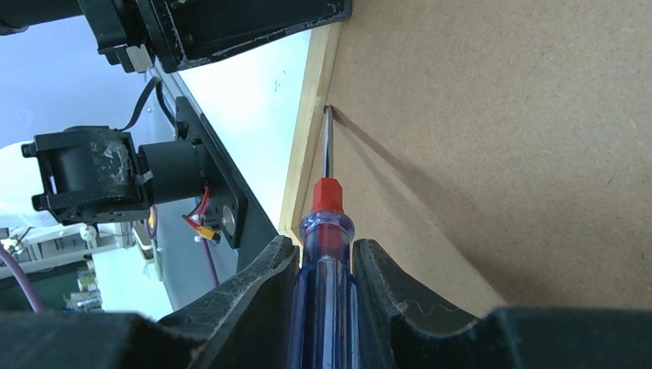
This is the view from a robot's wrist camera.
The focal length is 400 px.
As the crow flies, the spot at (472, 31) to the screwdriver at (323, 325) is 10.6 centimetres.
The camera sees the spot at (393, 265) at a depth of 10.6 centimetres.
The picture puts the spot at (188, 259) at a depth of 63.4 centimetres.
